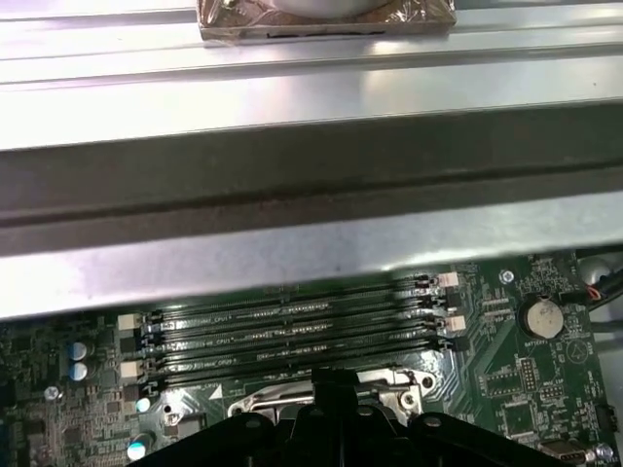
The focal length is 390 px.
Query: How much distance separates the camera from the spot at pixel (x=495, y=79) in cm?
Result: 24.7 cm.
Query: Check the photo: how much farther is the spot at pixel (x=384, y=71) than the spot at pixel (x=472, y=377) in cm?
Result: 4.3 cm.
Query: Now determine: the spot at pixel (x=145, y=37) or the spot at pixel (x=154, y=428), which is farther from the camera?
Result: The spot at pixel (x=145, y=37).
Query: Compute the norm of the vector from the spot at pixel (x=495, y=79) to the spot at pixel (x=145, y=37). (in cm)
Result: 21.9 cm.
